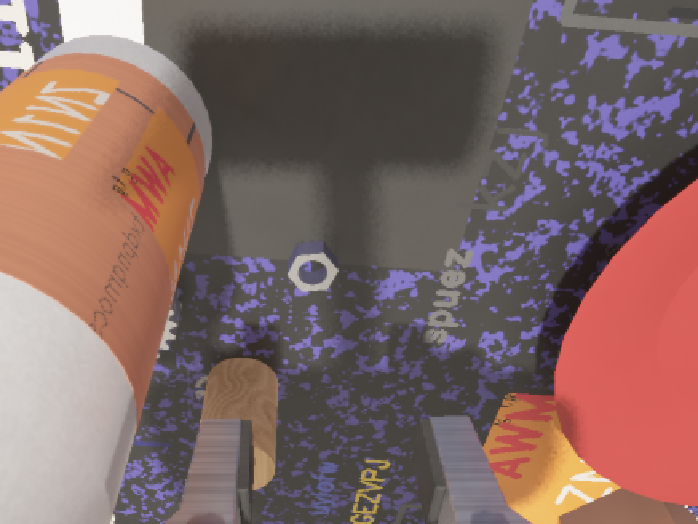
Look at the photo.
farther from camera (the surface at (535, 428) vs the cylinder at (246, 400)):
surface at (535, 428)
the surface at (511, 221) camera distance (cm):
17.5
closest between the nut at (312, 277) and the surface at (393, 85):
surface at (393, 85)
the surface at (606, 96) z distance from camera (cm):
15.7
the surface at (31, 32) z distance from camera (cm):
13.6
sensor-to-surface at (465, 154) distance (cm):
16.2
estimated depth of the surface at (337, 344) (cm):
19.7
